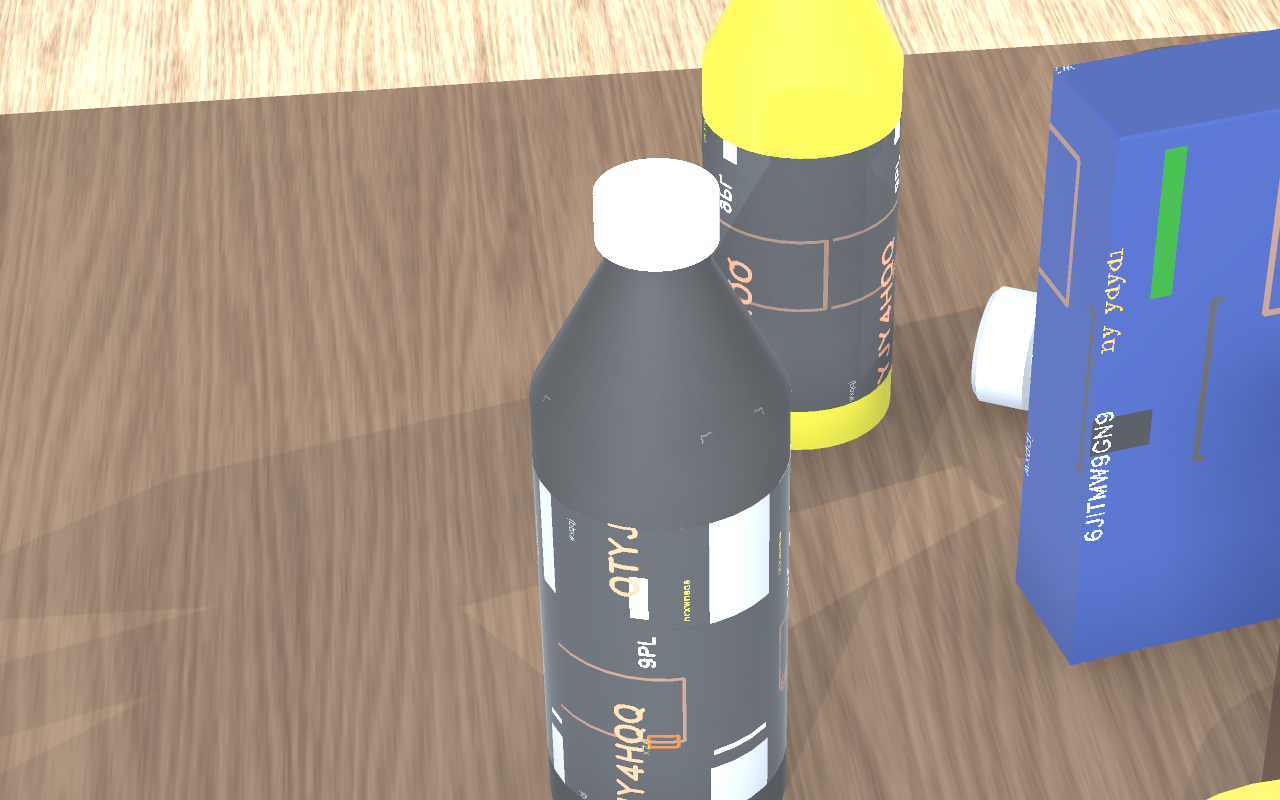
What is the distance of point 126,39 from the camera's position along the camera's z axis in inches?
107.88

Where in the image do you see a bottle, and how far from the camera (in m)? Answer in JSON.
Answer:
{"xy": [662, 512], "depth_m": 0.675}

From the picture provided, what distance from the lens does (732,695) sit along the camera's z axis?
716 millimetres

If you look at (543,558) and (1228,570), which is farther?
(1228,570)

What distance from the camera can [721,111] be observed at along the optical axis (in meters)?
0.83

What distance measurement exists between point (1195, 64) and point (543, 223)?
330mm

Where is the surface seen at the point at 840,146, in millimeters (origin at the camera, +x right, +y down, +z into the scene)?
(59, -75, 828)

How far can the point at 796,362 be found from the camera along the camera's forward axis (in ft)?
2.86

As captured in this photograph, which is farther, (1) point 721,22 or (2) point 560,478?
(1) point 721,22

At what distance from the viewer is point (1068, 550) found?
78.6 centimetres

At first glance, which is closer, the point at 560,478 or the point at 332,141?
the point at 560,478

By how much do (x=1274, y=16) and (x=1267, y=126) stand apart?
209.3 centimetres

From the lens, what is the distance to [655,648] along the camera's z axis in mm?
700

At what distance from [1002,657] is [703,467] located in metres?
0.17

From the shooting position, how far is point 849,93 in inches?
32.27

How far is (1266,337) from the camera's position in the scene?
2.469ft

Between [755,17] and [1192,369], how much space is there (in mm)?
169

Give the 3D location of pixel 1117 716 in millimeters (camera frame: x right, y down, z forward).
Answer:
(135, 89, 787)
